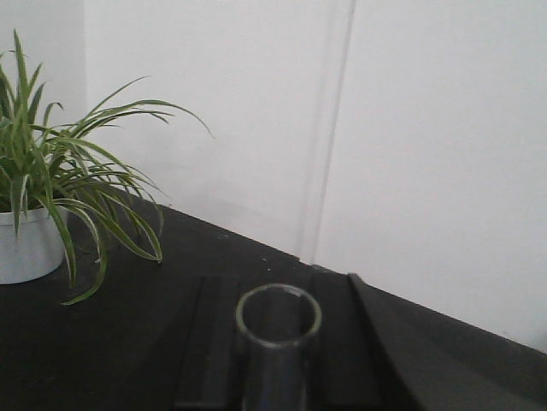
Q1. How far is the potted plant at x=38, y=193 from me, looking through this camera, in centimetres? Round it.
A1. I'd say 65cm.

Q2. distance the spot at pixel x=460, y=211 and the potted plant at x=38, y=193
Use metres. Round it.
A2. roughly 0.66m

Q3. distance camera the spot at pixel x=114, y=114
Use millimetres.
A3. It's roughly 723mm from the lens.

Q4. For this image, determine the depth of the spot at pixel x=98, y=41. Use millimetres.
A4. About 1082mm from the camera.

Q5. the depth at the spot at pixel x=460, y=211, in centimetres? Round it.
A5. The spot at pixel x=460, y=211 sits about 68cm away.

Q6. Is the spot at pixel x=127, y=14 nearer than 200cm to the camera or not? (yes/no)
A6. yes

